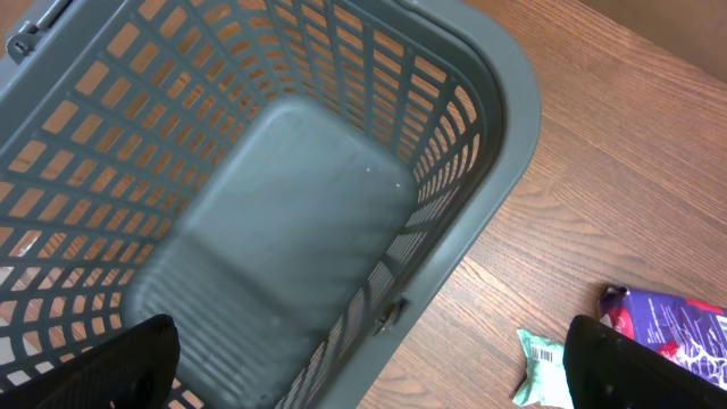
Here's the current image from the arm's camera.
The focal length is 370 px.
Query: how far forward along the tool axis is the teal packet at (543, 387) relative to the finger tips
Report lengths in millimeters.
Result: approx. 215mm
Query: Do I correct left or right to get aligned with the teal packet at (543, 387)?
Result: right
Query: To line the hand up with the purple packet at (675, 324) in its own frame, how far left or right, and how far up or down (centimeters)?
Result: 31.8cm to the right, 20.1cm down
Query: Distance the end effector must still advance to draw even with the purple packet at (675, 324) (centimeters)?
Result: approx. 21.2cm
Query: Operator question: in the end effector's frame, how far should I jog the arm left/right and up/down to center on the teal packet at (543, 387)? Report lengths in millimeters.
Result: 205mm to the right, 299mm down
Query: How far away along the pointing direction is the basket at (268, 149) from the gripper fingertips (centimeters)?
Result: approx. 39.8cm
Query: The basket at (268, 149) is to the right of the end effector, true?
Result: no
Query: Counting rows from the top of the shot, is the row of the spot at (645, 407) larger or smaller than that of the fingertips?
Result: larger
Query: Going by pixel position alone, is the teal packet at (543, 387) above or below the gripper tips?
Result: below
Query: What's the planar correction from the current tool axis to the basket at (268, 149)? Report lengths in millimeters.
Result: 127mm to the left, 75mm down
